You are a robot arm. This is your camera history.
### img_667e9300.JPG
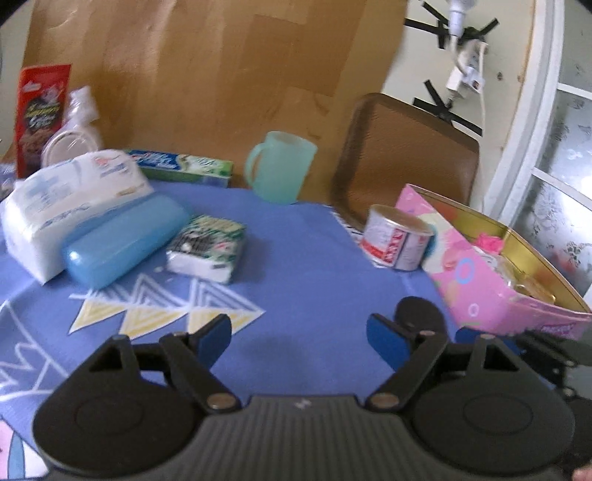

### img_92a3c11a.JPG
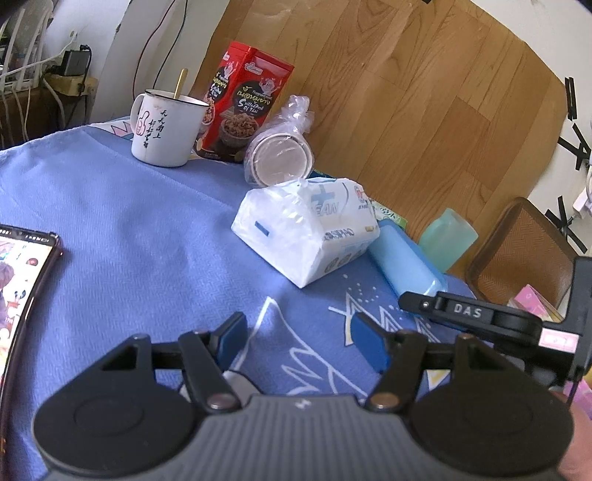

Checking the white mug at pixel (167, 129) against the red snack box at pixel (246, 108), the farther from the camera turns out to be the red snack box.
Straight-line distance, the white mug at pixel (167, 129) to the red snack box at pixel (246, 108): 147 mm.
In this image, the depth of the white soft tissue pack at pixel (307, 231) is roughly 207 mm.
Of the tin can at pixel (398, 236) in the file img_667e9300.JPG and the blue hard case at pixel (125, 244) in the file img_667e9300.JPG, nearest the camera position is the blue hard case.
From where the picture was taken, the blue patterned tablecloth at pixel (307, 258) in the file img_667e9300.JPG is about 291 mm away.
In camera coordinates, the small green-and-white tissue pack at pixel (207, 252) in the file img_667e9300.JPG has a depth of 211 mm.
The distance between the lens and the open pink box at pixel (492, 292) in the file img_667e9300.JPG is 212 mm.
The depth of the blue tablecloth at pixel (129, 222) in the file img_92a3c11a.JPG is 188 mm.
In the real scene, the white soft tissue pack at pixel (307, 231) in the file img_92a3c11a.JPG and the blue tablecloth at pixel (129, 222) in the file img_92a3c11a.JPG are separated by 143 mm, point to point.
